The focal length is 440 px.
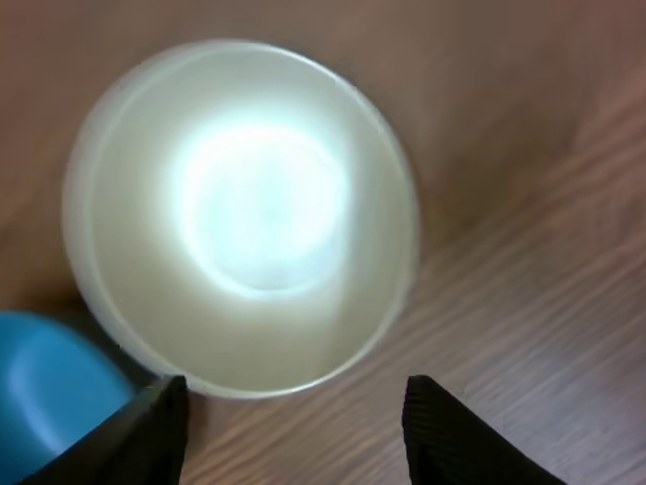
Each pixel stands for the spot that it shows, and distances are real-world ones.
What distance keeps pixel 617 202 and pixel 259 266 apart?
201 millimetres

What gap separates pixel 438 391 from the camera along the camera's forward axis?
85 mm

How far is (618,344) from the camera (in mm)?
255

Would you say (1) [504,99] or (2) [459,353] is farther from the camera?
(2) [459,353]

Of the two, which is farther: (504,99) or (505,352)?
(505,352)

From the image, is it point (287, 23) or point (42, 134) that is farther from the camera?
point (42, 134)

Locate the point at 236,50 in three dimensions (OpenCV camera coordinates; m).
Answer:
(-0.051, -0.112, 0.251)

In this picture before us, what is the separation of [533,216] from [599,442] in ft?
0.457

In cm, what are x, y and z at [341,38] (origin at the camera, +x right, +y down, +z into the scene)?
(1.0, -11.4, 24.5)

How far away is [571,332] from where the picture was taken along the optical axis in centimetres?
25.7

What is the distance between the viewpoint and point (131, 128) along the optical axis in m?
0.268

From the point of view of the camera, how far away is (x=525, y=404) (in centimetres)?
26.8

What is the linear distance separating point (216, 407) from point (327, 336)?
0.096 metres

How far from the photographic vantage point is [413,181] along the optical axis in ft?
0.832

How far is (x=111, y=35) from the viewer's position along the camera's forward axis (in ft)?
0.854

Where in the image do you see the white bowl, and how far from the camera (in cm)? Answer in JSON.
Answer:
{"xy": [241, 217], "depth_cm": 26.8}

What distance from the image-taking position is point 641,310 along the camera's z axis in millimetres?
251

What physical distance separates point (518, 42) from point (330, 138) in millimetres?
109
